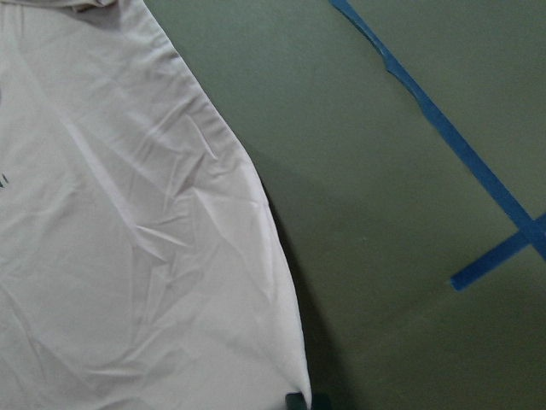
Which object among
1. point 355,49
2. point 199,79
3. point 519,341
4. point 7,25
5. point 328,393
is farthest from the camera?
point 7,25

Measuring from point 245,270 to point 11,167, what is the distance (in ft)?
0.805

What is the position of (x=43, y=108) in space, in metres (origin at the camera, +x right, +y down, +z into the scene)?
(-0.210, -0.086, 0.358)

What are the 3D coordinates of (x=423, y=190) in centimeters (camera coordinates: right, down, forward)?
(10.2, -0.9, 27.0)

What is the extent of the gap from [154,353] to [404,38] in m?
0.295

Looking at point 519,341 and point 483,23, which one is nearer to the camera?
point 519,341

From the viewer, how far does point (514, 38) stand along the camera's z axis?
0.870ft

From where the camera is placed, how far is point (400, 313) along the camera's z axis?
0.263 m

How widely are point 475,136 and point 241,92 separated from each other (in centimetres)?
17.3

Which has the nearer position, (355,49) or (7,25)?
(355,49)

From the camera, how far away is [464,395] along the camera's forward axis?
24.8 centimetres

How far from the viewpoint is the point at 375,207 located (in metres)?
0.276

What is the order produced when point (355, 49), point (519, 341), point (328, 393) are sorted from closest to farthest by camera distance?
1. point (519, 341)
2. point (328, 393)
3. point (355, 49)

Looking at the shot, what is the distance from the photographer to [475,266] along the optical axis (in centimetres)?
25.5

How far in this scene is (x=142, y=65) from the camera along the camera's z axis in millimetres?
338

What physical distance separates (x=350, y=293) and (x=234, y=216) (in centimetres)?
9.9

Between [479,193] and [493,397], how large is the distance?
0.420 feet

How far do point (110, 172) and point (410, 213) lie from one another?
0.788 feet

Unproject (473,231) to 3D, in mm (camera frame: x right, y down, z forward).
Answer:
(130, 18, 259)

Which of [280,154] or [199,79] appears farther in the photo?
[199,79]

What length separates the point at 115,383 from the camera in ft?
0.991

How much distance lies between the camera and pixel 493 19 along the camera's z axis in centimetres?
27.0

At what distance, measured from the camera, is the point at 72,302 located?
1.065 feet
